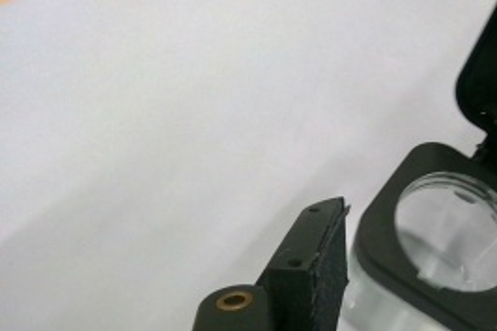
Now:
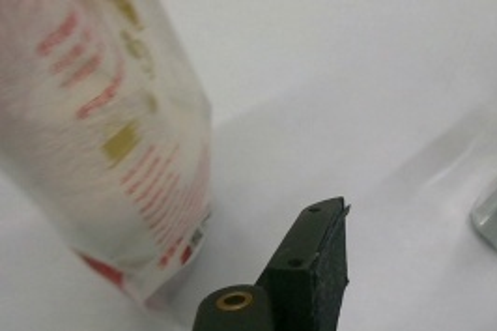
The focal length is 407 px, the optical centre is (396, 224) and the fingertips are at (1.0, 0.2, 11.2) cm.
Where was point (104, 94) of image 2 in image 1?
out of view
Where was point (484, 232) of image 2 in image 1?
[354, 317]
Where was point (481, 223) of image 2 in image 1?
[349, 306]
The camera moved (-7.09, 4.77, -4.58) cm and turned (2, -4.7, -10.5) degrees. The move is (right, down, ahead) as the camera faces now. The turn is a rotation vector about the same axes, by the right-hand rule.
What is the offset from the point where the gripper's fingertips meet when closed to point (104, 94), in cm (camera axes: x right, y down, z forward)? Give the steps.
In image 1: out of view, so can't triangulate
Depth by eye ≈ 11.3 cm
Right of the camera = (x - centre x) * depth / focal length = (104 - 396) * 11.3 / 407 = -8.1 cm
Down from the camera = (y - centre y) * depth / focal length = (94 - 224) * 11.3 / 407 = -3.6 cm
From the fingertips = (right, down, depth) - fingertips = (-8.1, -3.6, 11.3) - (1.0, 0.2, 11.2) = (-9.1, -3.8, 0.1) cm
Between the fingers? no
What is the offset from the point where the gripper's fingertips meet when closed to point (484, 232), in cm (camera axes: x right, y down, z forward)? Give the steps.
In image 1: (354, 317)
Lens distortion: small
With the camera's turn undone = (354, 317) rotated by (-2, 4.7, 10.5) degrees = (370, 325)
Shift in x = 370 - 484 = -114 px
Pixels from centre = 370 - 396 = -26 px
Depth = (focal length * move right - pixels from centre * move ahead) / shift = (407 * (-7.09) - (-26) * (-4.58)) / (-114) = (-2885.63 - 119.08) / (-114) = -3004.71 / (-114) = 26.4 cm
Right of the camera = (x - centre x) * depth / focal length = (484 - 396) * 26.4 / 407 = 5.7 cm
Down from the camera = (y - centre y) * depth / focal length = (232 - 224) * 26.4 / 407 = 0.5 cm
From the fingertips = (right, down, depth) - fingertips = (5.7, 0.5, 26.4) - (1.0, 0.2, 11.2) = (4.7, 0.3, 15.2) cm
Between the fingers? no
